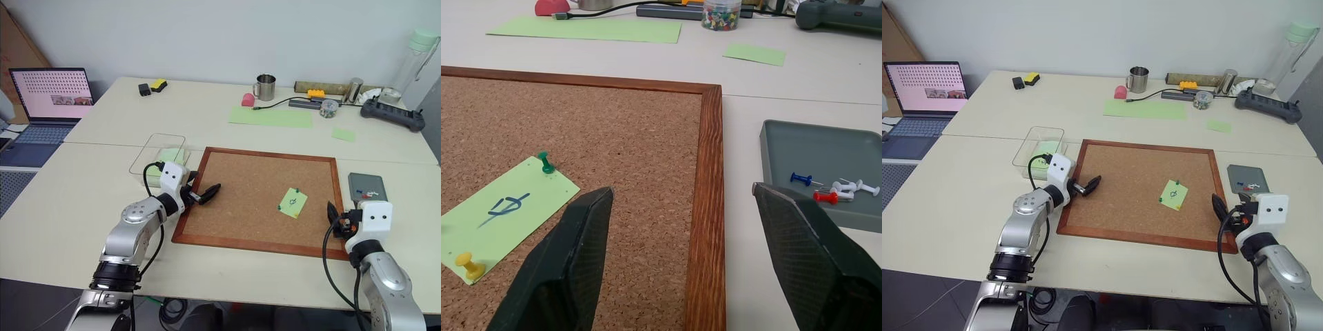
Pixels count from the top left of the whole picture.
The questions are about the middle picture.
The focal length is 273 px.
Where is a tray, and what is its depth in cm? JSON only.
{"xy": [799, 149], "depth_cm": 21.2}
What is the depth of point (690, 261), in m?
0.136
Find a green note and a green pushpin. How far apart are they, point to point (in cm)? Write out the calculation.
Green note: pixel (499, 214), depth: about 15.6 cm
Green pushpin: pixel (544, 161), depth: about 17.7 cm
Offset in the image plane: about 3.5 cm
Depth offset = 17.7 - 15.6 = 2.1 cm
Distance = sqrt(offset in the image plane^2 + depth offset^2) = sqrt(3.5^2 + 2.1^2) = 4.1 cm
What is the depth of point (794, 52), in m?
0.378
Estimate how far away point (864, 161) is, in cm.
20.6
